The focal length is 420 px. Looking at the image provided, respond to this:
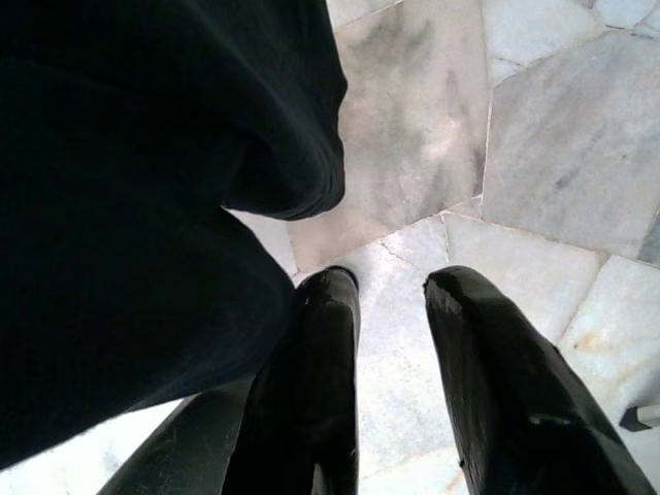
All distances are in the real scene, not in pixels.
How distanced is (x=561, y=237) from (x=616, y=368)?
0.23 m

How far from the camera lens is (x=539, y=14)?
0.63 meters

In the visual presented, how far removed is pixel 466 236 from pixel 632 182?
0.27 meters

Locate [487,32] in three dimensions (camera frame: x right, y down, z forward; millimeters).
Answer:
(242, -317, 632)

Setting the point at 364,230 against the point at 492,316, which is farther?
the point at 364,230

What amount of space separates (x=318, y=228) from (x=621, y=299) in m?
0.49

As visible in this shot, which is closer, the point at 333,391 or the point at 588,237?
the point at 333,391

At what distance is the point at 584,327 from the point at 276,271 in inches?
26.87

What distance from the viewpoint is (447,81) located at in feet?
2.08

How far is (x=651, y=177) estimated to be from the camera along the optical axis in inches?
24.91

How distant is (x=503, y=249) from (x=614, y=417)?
33.0cm

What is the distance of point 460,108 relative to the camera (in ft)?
2.08

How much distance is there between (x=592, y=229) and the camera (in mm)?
638

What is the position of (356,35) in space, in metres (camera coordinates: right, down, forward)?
(0.042, -0.311, 0.631)

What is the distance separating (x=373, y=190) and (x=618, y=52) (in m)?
0.43

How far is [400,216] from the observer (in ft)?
2.11

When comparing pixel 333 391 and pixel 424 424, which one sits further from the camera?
pixel 424 424

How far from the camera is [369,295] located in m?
0.65

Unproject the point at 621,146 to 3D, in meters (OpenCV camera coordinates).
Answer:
(0.448, -0.143, 0.633)

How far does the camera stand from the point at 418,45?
2.083ft

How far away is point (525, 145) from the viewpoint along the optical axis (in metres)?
0.64
